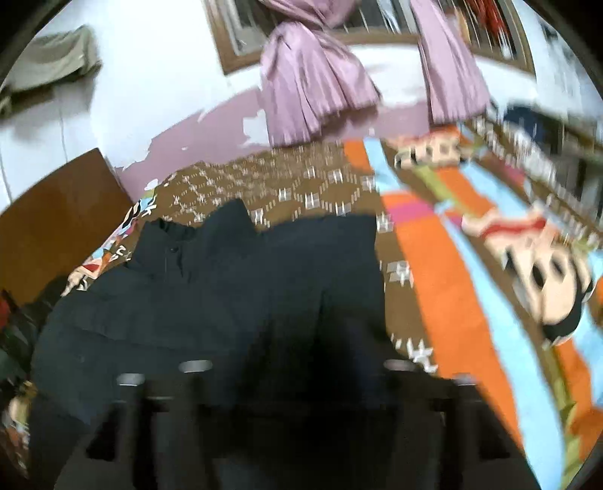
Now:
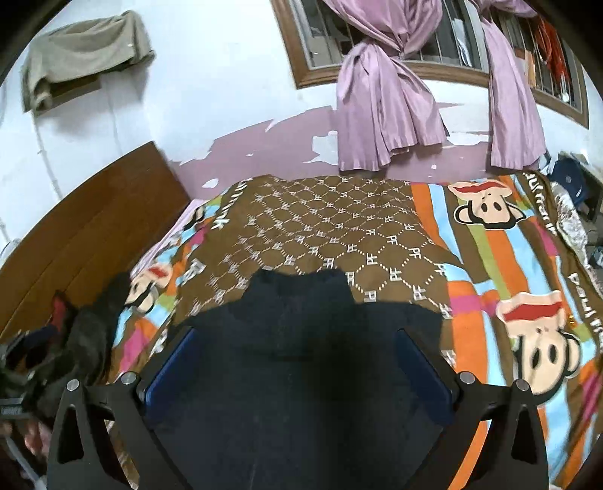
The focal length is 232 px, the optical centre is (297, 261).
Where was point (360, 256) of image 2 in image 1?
[271, 196]
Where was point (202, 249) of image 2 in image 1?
[130, 236]
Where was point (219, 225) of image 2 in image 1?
[148, 212]
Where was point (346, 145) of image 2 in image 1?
[274, 119]
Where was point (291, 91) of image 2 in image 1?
[219, 78]
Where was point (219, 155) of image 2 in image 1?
[157, 153]
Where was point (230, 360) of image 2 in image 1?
[104, 309]
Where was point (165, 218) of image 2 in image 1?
[108, 222]
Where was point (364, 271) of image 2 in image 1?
[276, 209]
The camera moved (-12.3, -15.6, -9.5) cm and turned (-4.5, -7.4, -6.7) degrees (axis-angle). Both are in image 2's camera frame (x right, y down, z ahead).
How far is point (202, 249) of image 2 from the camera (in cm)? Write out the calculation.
In image 1: (130, 236)
Lens distortion: too large to triangulate
Depth by eye ≈ 78.5 cm
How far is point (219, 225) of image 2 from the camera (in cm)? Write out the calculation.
In image 1: (148, 212)
Lens distortion: too large to triangulate
Depth by eye ≈ 83.8 cm
